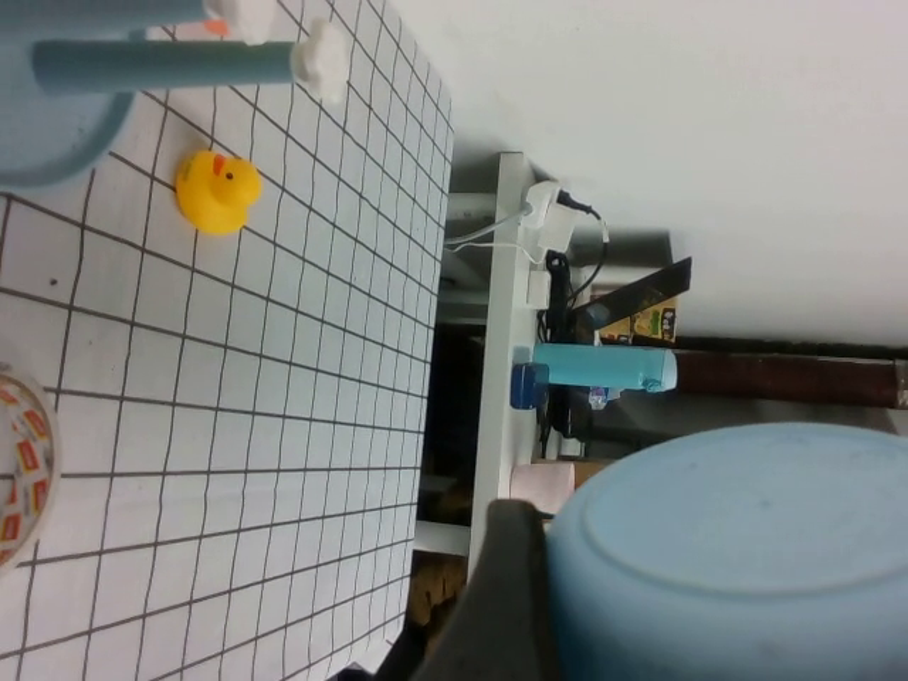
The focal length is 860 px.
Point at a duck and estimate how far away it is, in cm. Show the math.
Position in the image: (219, 187)
Edge pixels: (206, 231), (225, 157)
Span in pixels = sqrt((225 - 206)**2 + (231 - 157)**2) = 76 px
Physical span ~ 4.3 cm
Depth = focal length * physical span / span in pixels = 860 * 4.3 / 76 = 48.7 cm
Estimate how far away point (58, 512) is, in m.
0.393
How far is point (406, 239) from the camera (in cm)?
85.2
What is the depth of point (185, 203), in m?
0.467
